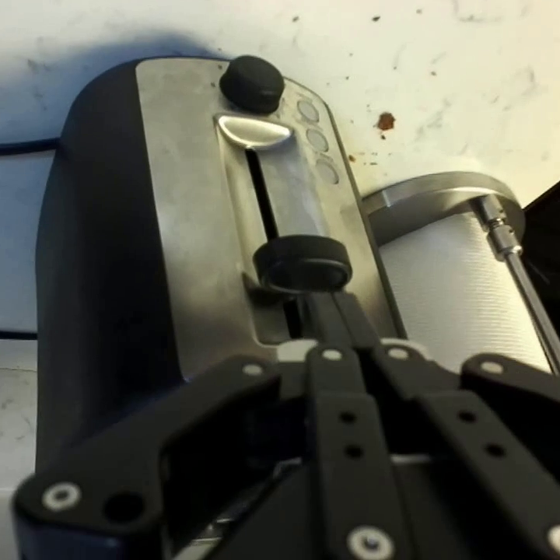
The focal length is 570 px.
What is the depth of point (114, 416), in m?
0.188
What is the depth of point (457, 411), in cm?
9.9
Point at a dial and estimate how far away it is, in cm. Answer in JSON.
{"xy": [251, 84], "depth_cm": 24.9}
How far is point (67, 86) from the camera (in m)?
0.290
